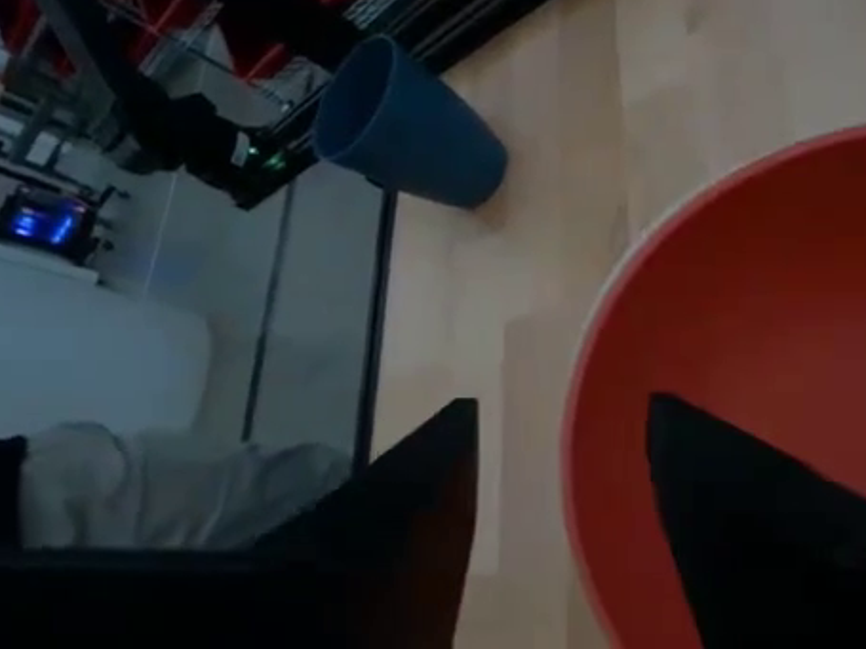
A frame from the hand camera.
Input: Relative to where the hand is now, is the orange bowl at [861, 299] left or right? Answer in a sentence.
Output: Measured against the claw, the orange bowl at [861, 299] lies right.
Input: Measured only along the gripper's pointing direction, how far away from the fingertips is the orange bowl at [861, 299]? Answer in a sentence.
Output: The approach depth from the fingertips to the orange bowl at [861, 299] is about 8.8 cm.
